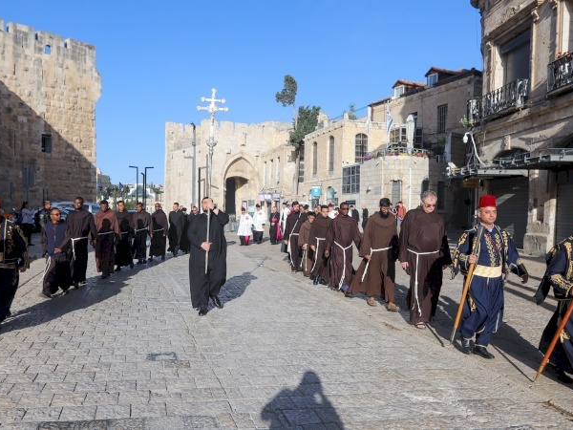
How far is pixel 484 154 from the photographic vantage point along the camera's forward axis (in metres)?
18.6

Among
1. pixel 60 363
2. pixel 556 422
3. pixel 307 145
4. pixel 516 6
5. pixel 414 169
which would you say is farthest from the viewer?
pixel 307 145

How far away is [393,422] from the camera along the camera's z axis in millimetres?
3659

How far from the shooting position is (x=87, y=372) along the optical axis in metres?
4.41

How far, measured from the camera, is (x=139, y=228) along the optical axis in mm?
14446

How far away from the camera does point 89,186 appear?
29.4 metres

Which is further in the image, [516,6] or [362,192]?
[362,192]

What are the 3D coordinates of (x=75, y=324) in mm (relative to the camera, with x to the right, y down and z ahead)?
(-2553, 1326, 6364)

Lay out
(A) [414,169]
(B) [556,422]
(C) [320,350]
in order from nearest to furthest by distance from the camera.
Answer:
(B) [556,422], (C) [320,350], (A) [414,169]

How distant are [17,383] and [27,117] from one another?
25.2 meters

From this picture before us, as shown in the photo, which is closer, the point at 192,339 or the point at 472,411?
the point at 472,411

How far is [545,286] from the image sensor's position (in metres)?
4.86

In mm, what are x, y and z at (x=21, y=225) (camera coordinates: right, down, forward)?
(-8313, 316, 16326)

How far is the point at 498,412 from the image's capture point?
13.0 ft

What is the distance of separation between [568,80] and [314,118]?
42.6 meters

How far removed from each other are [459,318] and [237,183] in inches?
1889

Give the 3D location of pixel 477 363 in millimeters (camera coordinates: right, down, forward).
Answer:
(1778, 1398, 5285)

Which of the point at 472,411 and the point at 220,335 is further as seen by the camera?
the point at 220,335

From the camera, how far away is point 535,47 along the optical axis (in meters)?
15.7

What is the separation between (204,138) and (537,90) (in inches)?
1394

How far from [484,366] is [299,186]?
109 ft

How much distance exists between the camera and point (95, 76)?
1135 inches

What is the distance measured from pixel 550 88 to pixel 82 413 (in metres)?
14.7
